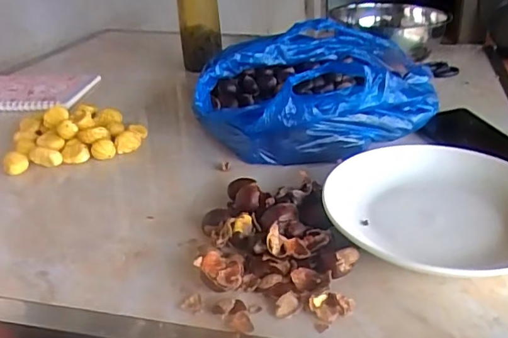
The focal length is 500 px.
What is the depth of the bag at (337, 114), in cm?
64.0
